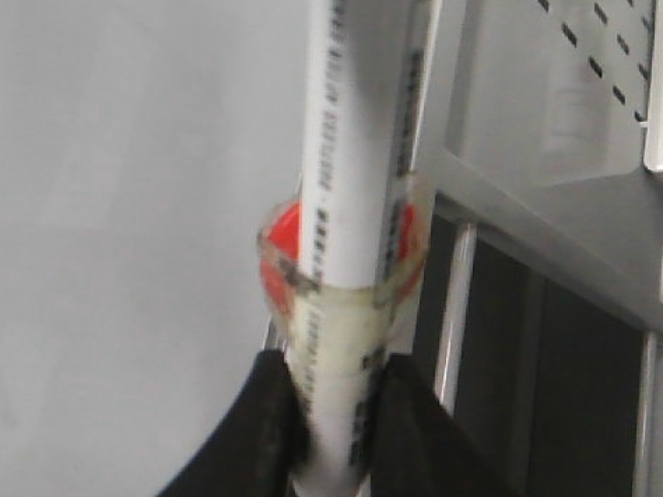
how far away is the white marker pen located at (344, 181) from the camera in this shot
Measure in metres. Approx. 0.079 metres.
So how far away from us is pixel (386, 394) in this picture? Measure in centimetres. Approx. 10.0 centimetres.
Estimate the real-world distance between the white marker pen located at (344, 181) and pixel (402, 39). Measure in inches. Approx. 0.7 inches.
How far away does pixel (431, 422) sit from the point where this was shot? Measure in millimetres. Approx. 91 millimetres.
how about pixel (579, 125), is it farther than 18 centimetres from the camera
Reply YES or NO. YES.
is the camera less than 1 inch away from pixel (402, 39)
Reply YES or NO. NO.
